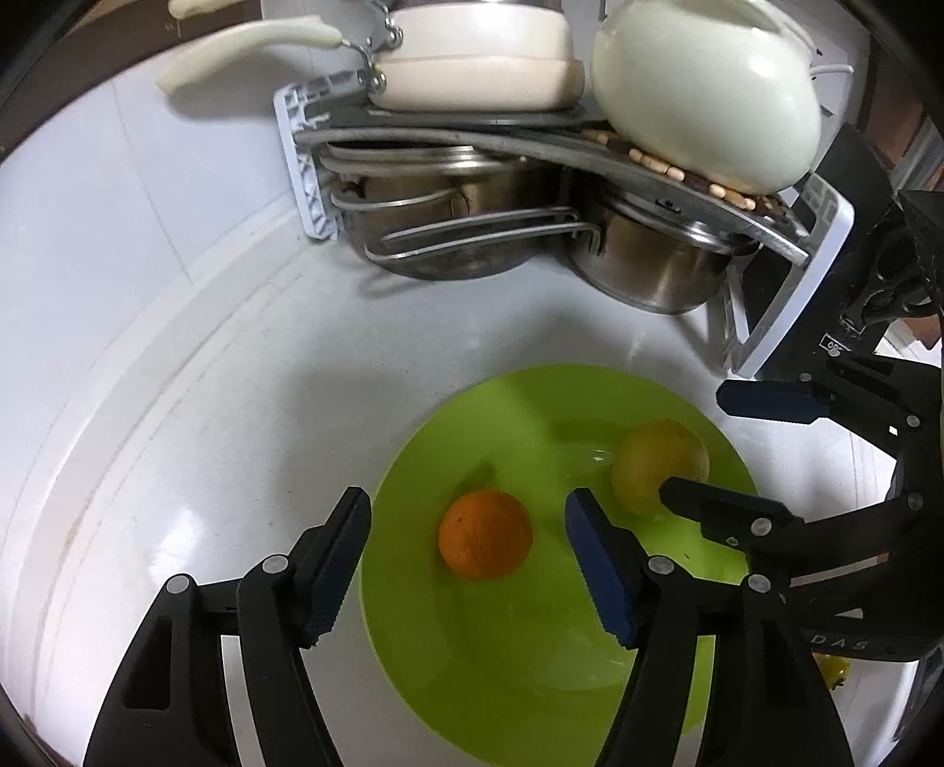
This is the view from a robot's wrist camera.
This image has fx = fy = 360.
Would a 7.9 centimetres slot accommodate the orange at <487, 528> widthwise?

Yes.

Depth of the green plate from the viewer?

Around 13.0 centimetres.

